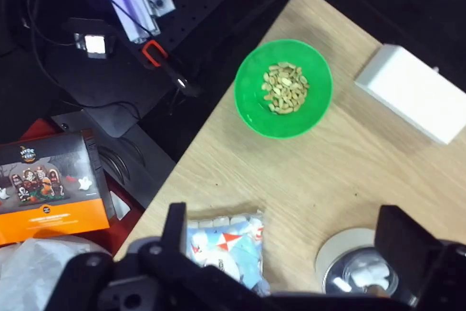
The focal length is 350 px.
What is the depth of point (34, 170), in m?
0.86
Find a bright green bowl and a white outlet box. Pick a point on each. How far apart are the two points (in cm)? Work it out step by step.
Bright green bowl: pixel (316, 107), depth ≈ 58.6 cm
White outlet box: pixel (419, 93), depth ≈ 56.1 cm
Difference in the image plane ≈ 15.8 cm
Depth difference = 58.6 - 56.1 = 2.5 cm
Total distance = √(difference in the image plane² + depth difference²) = √(15.8² + 2.5²) = 16.0 cm
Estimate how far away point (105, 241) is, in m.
0.92
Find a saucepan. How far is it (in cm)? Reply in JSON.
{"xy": [355, 263], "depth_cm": 64.5}
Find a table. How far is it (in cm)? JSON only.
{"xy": [343, 181], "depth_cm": 66.5}
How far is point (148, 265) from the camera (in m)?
0.11
